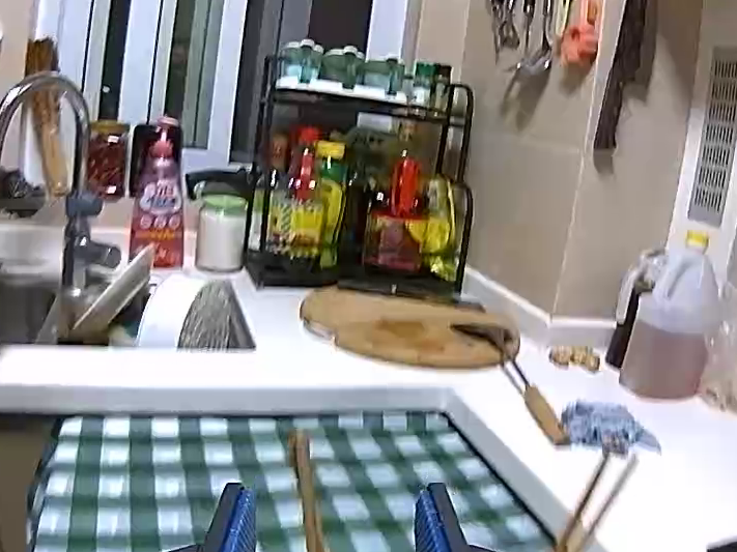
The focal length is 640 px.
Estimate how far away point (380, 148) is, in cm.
120.4
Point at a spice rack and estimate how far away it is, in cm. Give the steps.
Position in the image: (437, 132)
Edge pixels: (250, 170), (464, 183)
Span in pixels = sqrt((464 - 250)^2 + (183 - 170)^2) = 214 px
Physical span: about 40.6 cm
Depth = focal length * physical span / span in pixels = 640 * 40.6 / 214 = 121.4 cm
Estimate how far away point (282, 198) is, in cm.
111.8
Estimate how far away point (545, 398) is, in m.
0.814
